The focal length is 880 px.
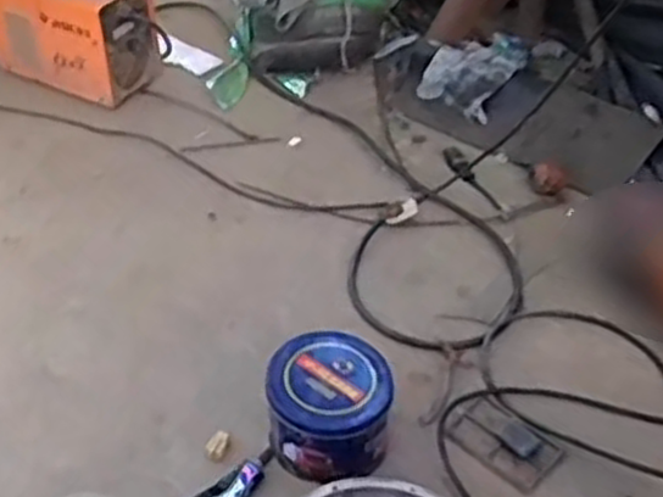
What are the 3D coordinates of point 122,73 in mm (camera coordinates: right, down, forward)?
(-334, -279, 1364)

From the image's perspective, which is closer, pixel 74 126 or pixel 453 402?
pixel 453 402

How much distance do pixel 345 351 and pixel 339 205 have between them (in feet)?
1.10

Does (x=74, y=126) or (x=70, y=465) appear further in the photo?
(x=74, y=126)

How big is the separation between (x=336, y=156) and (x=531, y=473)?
53.1 cm

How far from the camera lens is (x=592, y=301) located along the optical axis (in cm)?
107.6

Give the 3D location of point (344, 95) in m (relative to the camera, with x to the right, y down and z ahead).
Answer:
(0.015, -0.237, 1.371)

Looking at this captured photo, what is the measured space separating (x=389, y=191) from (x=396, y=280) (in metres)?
0.15

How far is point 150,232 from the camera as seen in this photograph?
45.93 inches

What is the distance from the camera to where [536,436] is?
94.2cm

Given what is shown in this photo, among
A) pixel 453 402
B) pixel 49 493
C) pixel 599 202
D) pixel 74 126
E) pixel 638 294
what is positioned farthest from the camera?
pixel 74 126

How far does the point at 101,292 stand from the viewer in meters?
1.10

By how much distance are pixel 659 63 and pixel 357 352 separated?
23.34 inches

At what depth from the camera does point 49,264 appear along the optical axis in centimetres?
112.2

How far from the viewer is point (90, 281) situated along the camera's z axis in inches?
43.85

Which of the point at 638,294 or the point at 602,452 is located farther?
the point at 638,294

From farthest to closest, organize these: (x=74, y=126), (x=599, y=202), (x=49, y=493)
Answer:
(x=74, y=126) > (x=599, y=202) > (x=49, y=493)

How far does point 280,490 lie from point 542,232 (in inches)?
19.22

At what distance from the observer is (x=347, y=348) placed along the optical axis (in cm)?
92.7

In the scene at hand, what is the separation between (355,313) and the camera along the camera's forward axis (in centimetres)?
108.6

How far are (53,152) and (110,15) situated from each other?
227 mm

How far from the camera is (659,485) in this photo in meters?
0.89

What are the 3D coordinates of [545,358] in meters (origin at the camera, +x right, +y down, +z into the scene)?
(0.224, 0.117, 1.020)
